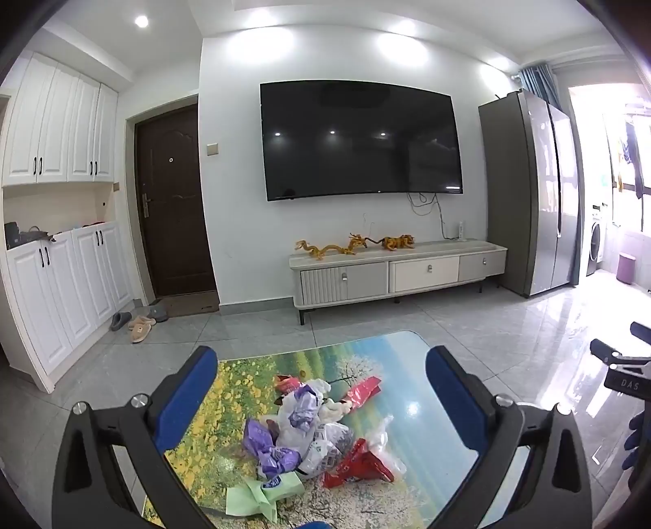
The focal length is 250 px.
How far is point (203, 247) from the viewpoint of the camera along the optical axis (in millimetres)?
2276

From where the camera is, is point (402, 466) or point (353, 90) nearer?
point (402, 466)

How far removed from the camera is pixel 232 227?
168.7 cm

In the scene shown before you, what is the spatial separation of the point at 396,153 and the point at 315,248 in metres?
0.93

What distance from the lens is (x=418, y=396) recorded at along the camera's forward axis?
0.40 meters

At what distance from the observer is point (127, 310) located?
1919 millimetres

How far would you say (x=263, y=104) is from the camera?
1389 millimetres

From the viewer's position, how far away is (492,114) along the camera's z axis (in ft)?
4.89

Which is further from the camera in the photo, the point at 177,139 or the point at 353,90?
the point at 177,139

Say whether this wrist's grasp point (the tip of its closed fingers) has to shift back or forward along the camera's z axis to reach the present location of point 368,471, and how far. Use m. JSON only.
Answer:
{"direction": "forward", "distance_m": 0.115}

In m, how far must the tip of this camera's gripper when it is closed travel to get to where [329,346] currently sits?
0.47

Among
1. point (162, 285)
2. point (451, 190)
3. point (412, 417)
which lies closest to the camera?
point (412, 417)

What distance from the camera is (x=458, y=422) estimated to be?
0.07 meters

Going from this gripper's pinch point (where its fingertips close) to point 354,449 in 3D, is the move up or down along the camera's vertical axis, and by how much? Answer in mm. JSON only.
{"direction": "down", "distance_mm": 206}

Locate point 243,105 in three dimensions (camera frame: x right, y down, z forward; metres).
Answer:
(-0.571, -1.222, 1.440)

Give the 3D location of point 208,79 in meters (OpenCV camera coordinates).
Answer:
(-0.867, -1.494, 1.327)

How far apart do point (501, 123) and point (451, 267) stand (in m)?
1.40

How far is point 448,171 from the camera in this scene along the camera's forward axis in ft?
5.63

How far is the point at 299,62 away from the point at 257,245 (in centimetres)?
146.9

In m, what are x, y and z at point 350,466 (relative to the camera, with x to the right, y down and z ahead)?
(0.037, 0.251, 0.254)

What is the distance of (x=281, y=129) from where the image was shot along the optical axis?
57.67 inches

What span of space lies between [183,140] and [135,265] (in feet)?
4.40

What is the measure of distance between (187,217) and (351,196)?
1.60 m

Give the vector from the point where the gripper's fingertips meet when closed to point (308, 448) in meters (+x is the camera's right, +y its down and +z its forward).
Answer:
(-0.019, 0.202, 0.150)

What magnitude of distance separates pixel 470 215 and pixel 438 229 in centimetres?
40.4

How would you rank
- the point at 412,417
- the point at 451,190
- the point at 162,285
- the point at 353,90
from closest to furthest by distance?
the point at 412,417 < the point at 353,90 < the point at 451,190 < the point at 162,285

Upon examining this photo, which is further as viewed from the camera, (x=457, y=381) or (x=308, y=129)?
(x=308, y=129)
